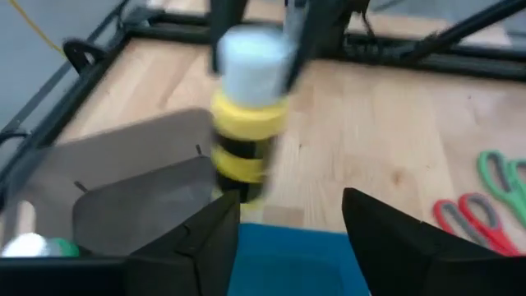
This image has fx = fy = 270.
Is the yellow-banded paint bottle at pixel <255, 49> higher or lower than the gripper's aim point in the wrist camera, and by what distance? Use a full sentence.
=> The gripper's vertical error to the yellow-banded paint bottle at pixel <255, 49>, expressed in its own frame, is 5.7 cm up.
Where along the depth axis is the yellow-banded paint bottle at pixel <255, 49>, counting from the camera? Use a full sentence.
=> The scene depth at the yellow-banded paint bottle at pixel <255, 49> is 9.3 cm.
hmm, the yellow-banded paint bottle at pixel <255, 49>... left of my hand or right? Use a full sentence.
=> For alignment with the yellow-banded paint bottle at pixel <255, 49>, the direction of travel is left.
